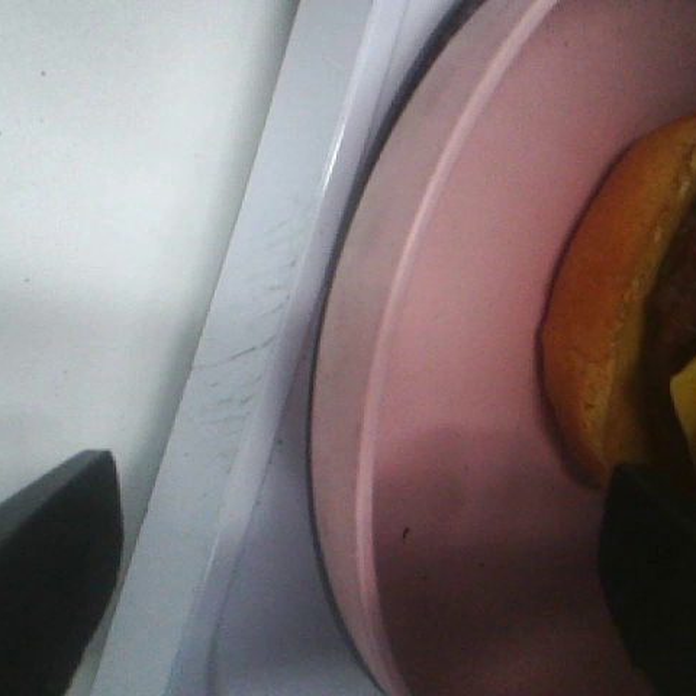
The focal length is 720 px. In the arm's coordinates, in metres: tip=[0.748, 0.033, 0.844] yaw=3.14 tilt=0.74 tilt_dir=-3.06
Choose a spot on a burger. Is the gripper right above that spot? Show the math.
Burger: pixel (695, 334)
Where the gripper would land: (156, 383)
Error right in the image: about 0.098 m
Error up in the image: about 0.011 m
Image right, in the arm's axes = (cos(yaw), sin(yaw)) = (cos(3.14), sin(3.14)) = (-1.000, 0.002)
Image up, in the arm's axes = (-sin(yaw), cos(yaw)) = (-0.002, -1.000)
Move = error right * image right + error up * image up = 0.098 * (-1.000, 0.002) + 0.011 * (-0.002, -1.000) = (-0.098, -0.011) m
Goal = tip + move = (0.748, 0.033) + (-0.098, -0.011) = (0.650, 0.022) m
Distance to move = sqrt((-0.098)^2 + (-0.011)^2) = 0.099 m
Lined up (within 0.02 m)? 0.099 >= 0.02, so no
